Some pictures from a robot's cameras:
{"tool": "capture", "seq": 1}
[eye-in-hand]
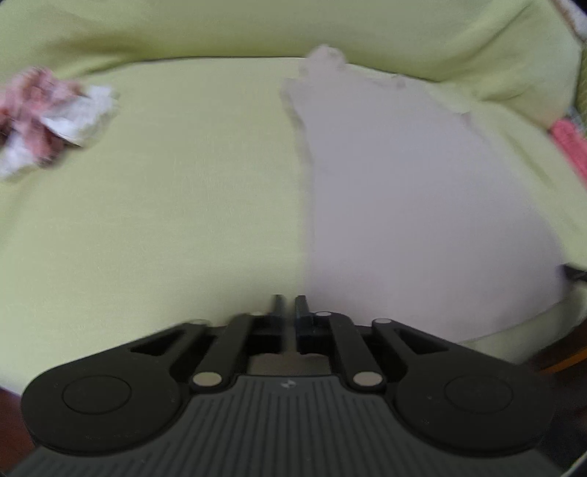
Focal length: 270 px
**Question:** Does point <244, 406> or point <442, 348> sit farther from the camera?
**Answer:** point <442, 348>

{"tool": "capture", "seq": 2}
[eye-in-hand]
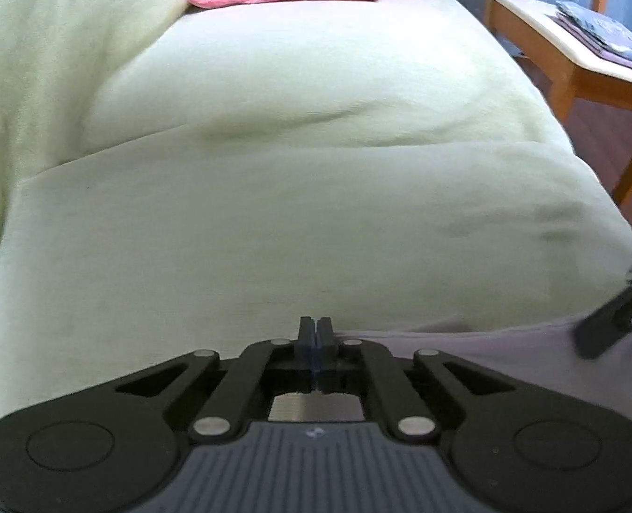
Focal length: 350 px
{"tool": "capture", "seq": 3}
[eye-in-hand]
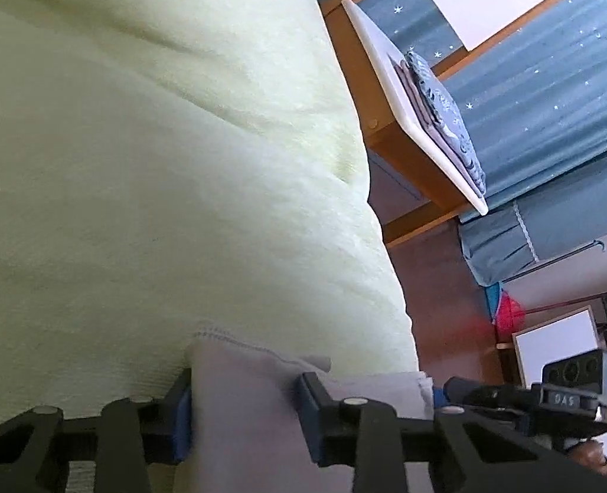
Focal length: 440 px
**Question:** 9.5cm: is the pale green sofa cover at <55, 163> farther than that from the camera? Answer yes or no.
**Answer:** yes

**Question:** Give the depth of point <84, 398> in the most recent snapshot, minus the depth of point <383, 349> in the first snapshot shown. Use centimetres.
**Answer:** 4

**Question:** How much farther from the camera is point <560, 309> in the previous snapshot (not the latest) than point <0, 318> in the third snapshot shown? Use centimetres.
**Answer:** 8

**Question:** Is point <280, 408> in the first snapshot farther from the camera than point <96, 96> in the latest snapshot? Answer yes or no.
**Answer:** no

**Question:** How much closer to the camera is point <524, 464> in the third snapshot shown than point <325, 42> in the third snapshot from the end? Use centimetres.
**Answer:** 33

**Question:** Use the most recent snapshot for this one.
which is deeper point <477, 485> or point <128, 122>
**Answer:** point <128, 122>

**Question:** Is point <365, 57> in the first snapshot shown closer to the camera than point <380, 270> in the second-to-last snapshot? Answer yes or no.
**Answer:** no

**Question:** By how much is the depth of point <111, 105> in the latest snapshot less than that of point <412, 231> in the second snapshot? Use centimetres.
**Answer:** 4

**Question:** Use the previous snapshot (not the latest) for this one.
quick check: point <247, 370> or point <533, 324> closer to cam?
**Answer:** point <247, 370>

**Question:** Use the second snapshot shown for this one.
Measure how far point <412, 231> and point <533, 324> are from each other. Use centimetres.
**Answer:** 10

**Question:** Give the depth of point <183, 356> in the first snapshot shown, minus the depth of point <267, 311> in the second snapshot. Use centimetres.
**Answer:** -12

